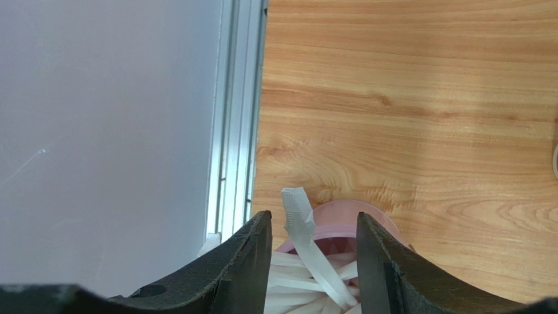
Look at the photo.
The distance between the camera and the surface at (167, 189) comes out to 33.0 centimetres.
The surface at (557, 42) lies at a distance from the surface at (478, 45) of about 6.6 centimetres.
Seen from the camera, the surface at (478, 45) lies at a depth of 31.4 centimetres.
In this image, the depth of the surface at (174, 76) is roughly 32.4 centimetres.
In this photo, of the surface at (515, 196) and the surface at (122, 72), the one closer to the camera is the surface at (122, 72).
